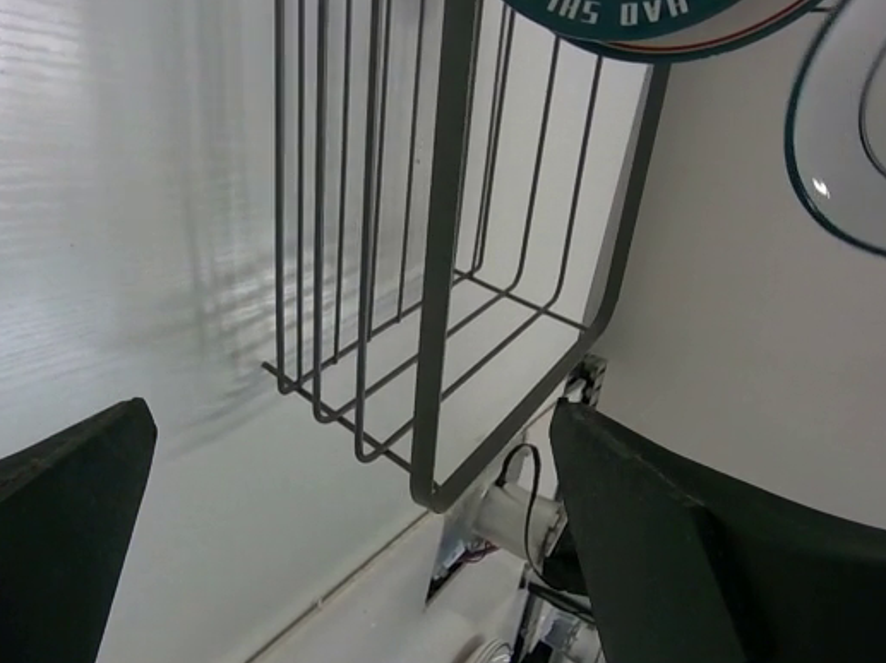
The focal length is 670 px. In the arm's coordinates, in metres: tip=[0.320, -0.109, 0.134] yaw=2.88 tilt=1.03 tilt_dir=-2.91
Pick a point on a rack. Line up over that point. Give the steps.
Rack: at (449, 226)
Spot straight below the gripper: (24, 289)
Error right in the picture ≈ 0.080 m
Error up in the picture ≈ 0.018 m
Picture right, in the arm's axes = (cos(yaw), sin(yaw)) = (cos(2.88), sin(2.88)) = (-0.966, 0.259)
Picture up, in the arm's axes = (-sin(yaw), cos(yaw)) = (-0.259, -0.966)
Move = error right × picture right + error up × picture up = 0.080 × (-0.966, 0.259) + 0.018 × (-0.259, -0.966) = (-0.082, 0.003) m
Target = tip + move = (0.320, -0.109) + (-0.082, 0.003) = (0.238, -0.106) m
Distance to move = √((-0.082)² + 0.003²) = 0.082 m
Already lined up (within 0.02 m)? 0.082 ≥ 0.02, so no
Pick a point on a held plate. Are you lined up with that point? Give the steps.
Held plate: at (869, 124)
Spot straight below the gripper: (24, 289)
Error right in the picture ≈ 0.289 m
Error up in the picture ≈ 0.031 m
Picture right, in the arm's axes = (cos(yaw), sin(yaw)) = (cos(2.88), sin(2.88)) = (-0.966, 0.259)
Picture up, in the arm's axes = (-sin(yaw), cos(yaw)) = (-0.259, -0.966)
Move = error right × picture right + error up × picture up = 0.289 × (-0.966, 0.259) + 0.031 × (-0.259, -0.966) = (-0.287, 0.045) m
Target = tip + move = (0.320, -0.109) + (-0.287, 0.045) = (0.033, -0.064) m
Distance to move = √((-0.287)² + 0.045²) = 0.291 m
Lined up (within 0.02 m)? 0.291 ≥ 0.02, so no
